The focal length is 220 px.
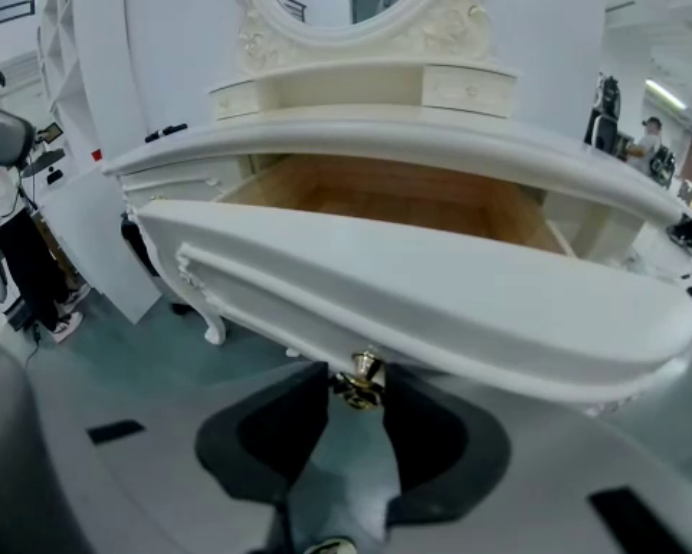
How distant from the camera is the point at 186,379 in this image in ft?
2.389

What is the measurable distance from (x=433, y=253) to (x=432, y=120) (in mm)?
111

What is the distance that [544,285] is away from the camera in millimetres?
70

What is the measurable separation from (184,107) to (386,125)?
3.079ft

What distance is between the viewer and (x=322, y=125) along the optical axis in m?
0.150

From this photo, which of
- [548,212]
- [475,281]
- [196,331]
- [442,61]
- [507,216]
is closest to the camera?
[475,281]

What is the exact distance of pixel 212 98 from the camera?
16.00 inches

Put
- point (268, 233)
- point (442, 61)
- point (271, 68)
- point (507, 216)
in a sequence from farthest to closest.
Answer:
point (271, 68) > point (442, 61) > point (507, 216) > point (268, 233)

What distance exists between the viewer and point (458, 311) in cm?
6.8

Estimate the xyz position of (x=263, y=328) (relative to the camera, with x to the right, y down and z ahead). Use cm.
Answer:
(-4.9, 3.1, 12.5)

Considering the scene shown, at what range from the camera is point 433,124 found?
0.119m

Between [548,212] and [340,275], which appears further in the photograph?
[548,212]

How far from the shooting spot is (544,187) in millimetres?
111

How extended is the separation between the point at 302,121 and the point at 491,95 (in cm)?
35.2

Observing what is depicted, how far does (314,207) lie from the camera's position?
0.320m

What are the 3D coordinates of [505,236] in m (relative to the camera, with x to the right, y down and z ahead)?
(0.175, -0.041, 0.201)

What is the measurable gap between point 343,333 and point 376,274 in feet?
0.125

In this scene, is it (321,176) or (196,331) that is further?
(196,331)

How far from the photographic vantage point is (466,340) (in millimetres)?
70

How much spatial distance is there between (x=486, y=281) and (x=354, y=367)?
0.077 meters

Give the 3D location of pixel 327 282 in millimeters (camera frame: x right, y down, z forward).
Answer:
(-8, 2, 89)
